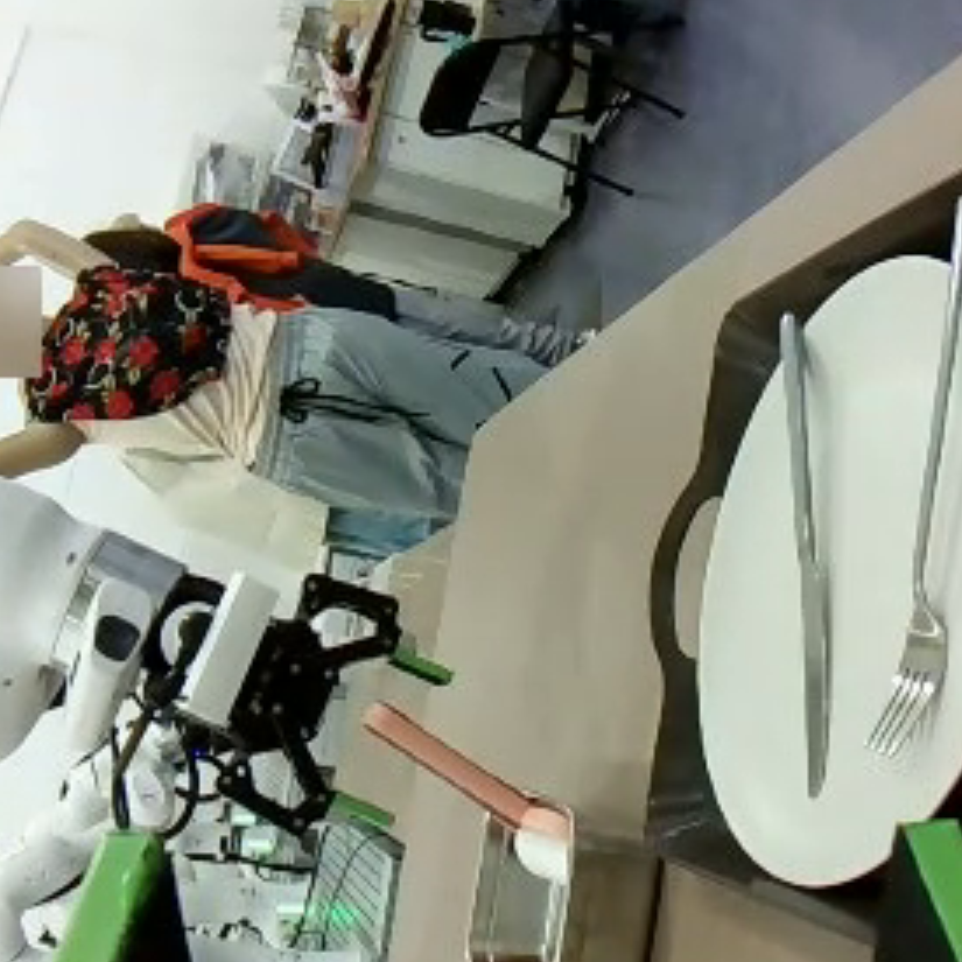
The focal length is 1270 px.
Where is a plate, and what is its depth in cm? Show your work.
Location: (872, 341)
Opposite edges: (807, 882), (931, 261)
Size in pixels = sqrt((931 - 807)^2 + (882 - 261)^2) = 633 px
Physical size ≈ 25.2 cm
Distance = focal length * physical size / size in pixels = 1270 * 25.2 / 633 = 50.6 cm
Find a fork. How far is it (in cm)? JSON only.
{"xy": [918, 680], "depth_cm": 45.2}
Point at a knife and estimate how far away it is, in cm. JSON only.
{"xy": [792, 348], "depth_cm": 57.6}
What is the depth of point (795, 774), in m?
0.525
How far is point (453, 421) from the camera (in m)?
2.074
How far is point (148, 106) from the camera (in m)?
4.196
